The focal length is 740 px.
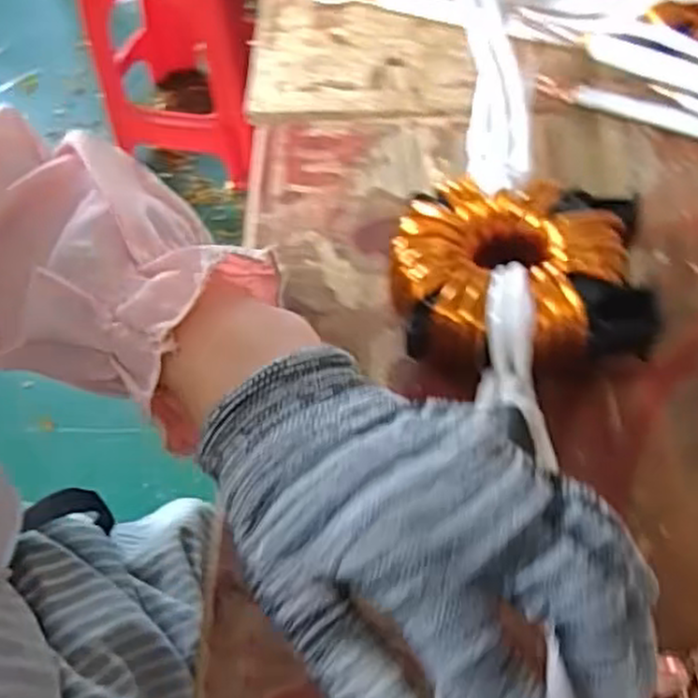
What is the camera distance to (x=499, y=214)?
1.339 ft

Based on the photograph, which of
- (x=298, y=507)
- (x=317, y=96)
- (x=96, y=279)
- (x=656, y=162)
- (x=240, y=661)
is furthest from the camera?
(x=317, y=96)

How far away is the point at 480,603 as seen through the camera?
6.68 inches

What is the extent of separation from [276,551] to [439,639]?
49 millimetres

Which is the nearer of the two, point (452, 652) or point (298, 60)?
point (452, 652)

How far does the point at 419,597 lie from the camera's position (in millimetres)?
169

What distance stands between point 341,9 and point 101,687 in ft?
1.732

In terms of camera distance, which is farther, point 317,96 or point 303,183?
point 317,96

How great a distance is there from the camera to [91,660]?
1.133 feet

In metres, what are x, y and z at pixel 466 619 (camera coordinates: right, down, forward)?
(0.028, 0.065, 0.167)

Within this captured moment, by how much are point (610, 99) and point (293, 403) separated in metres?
0.407

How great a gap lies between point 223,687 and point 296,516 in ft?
0.502

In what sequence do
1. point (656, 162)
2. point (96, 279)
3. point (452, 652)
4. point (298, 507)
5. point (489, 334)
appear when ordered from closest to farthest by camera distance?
1. point (452, 652)
2. point (298, 507)
3. point (96, 279)
4. point (489, 334)
5. point (656, 162)

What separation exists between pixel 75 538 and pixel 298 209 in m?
0.241

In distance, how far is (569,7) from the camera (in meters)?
0.548

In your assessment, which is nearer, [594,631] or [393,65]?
[594,631]

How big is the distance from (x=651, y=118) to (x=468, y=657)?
0.447 meters

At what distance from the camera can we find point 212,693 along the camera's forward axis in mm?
297

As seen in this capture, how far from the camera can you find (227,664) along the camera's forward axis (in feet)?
0.997

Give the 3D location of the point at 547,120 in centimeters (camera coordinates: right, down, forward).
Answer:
(14.1, -15.7, 53.3)

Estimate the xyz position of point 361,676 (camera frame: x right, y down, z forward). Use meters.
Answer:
(0.003, 0.084, 0.179)

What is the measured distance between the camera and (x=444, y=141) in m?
0.515

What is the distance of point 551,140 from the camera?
1.735 feet
